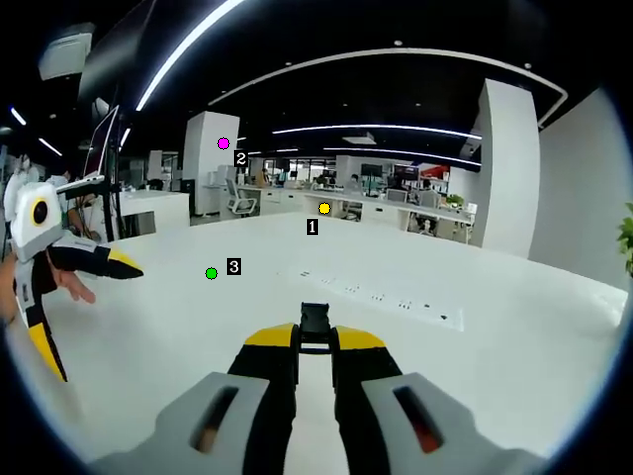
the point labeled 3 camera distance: 0.32 m
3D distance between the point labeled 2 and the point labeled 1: 3.09 m
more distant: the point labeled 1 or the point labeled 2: the point labeled 2
